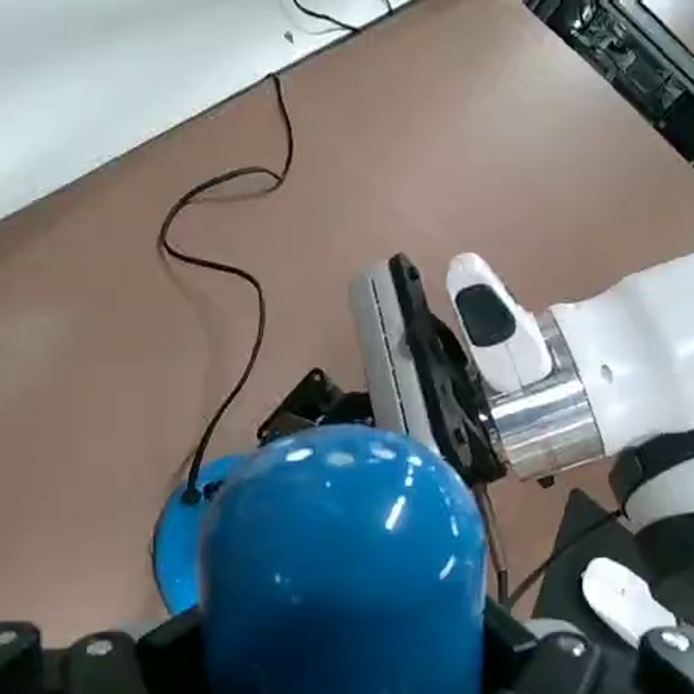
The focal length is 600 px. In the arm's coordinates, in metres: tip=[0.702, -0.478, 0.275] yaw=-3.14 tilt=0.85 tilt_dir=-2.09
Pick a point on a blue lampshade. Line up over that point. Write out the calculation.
Blue lampshade: at (343, 581)
Spot straight below the gripper: (361, 575)
Error right in the image ≈ -0.024 m
Error up in the image ≈ -0.015 m
Image right, in the arm's axes = (cos(yaw), sin(yaw)) = (cos(-3.14), sin(-3.14)) = (-1.000, -0.002)
Image up, in the arm's axes = (-sin(yaw), cos(yaw)) = (0.002, -1.000)
Move = error right × image right + error up × image up = -0.024 × (-1.000, -0.002) + (-0.015) × (0.002, -1.000) = (0.024, 0.015) m
New position = tip + move = (0.702, -0.478) + (0.024, 0.015) = (0.726, -0.463) m
Length of the move = √(0.024² + 0.015²) = 0.028 m
Lined up before the move (within 0.02 m)? 0.028 ≥ 0.02, so no
